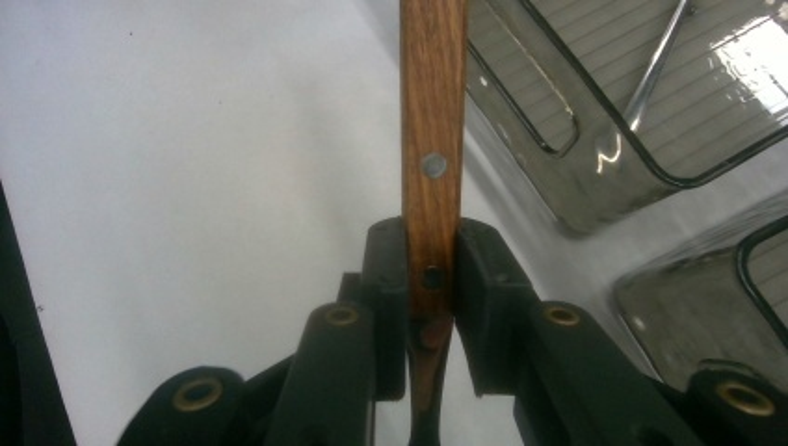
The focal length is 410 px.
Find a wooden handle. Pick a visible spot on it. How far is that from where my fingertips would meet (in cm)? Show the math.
Where the fingertips would meet: pixel (425, 246), depth ≈ 11.2 cm
Wooden handle: pixel (433, 21), depth ≈ 7.5 cm
Ahead = object depth − fingertip depth = 7.5 − 11.2 = -3.7 cm
Right of the fingertips ≈ -0.1 cm
Down from the fingertips ≈ -4.4 cm
Total distance = √(ahead² + right² + down²) = √((-3.7)² + (-0.1)² + (-4.4)²) = 5.7 cm
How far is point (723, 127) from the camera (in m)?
0.20
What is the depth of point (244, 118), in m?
0.21
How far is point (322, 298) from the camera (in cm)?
18.8
